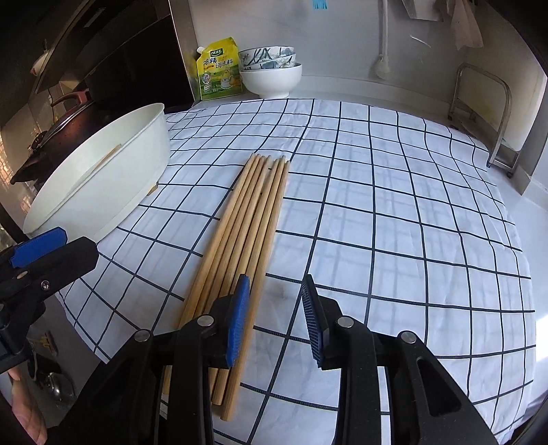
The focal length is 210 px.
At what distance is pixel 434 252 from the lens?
14.0 centimetres

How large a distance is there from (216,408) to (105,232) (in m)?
0.21

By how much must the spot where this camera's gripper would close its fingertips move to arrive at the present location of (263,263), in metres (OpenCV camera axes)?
(-0.009, -0.015, 0.021)

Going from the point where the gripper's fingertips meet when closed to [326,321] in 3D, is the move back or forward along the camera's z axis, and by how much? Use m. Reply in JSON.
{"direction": "back", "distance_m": 0.051}

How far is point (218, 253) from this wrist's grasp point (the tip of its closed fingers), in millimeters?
56

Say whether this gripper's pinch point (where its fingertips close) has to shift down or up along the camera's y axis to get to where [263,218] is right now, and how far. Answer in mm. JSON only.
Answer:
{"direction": "up", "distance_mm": 49}

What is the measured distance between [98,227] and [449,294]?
0.33 meters

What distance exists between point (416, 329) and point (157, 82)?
2.374ft

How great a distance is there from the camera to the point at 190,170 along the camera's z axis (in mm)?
243

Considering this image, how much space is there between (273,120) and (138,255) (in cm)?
27.5

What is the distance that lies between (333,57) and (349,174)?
1.241 ft

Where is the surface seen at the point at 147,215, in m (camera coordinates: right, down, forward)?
(-0.143, -0.020, 0.204)

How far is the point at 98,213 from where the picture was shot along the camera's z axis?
0.520 ft

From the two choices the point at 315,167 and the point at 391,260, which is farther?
the point at 315,167

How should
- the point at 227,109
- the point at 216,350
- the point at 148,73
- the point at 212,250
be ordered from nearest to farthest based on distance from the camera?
the point at 216,350 → the point at 212,250 → the point at 227,109 → the point at 148,73

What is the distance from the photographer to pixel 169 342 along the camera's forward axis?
0.07 m

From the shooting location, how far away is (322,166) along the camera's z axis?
21.9cm

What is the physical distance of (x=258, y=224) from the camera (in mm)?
172

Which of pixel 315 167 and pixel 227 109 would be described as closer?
pixel 315 167

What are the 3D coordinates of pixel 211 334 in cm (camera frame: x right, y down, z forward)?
(-2.5, 3.9, 7.2)

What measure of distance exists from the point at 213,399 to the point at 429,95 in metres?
0.63

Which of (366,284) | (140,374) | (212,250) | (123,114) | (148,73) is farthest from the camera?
(123,114)

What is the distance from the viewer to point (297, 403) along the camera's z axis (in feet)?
0.30

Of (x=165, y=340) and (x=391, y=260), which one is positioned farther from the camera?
(x=391, y=260)

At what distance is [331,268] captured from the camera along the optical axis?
0.15 meters

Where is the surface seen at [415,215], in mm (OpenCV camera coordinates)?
(131, -17, 165)

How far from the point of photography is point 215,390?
0.10 meters
